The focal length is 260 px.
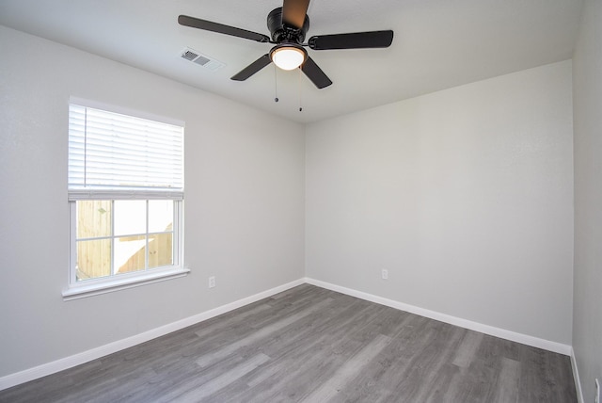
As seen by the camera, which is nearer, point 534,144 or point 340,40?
point 340,40

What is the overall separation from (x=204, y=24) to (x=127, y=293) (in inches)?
91.6

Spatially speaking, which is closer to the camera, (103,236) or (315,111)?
(103,236)

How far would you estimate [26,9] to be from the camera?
171cm

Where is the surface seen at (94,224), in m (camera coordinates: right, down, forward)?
(-1.83, 0.20, 2.33)

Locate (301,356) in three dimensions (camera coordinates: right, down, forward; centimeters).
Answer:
(0, 136, 232)

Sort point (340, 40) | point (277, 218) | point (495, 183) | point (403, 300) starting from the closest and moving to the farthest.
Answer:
point (340, 40), point (495, 183), point (403, 300), point (277, 218)

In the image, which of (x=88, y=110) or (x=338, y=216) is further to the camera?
(x=338, y=216)

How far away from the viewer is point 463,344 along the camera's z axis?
251 centimetres

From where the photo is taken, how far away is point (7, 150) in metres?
1.90

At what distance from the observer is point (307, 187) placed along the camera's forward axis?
433cm

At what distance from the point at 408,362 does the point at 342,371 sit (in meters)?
0.59

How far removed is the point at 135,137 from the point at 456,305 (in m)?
3.74

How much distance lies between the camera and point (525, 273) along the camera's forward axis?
2490 mm

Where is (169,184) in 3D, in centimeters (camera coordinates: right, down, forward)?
(-137, -18, 275)

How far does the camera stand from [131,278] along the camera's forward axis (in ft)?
8.18

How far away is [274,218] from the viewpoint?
384 centimetres

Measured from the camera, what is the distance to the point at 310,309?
10.8 feet

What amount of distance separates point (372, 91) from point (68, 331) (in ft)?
12.0

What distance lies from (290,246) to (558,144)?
3.26 m

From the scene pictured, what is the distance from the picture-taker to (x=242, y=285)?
3.40 m

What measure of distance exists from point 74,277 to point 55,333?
1.40 ft

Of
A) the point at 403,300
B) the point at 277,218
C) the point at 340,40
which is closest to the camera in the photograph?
the point at 340,40
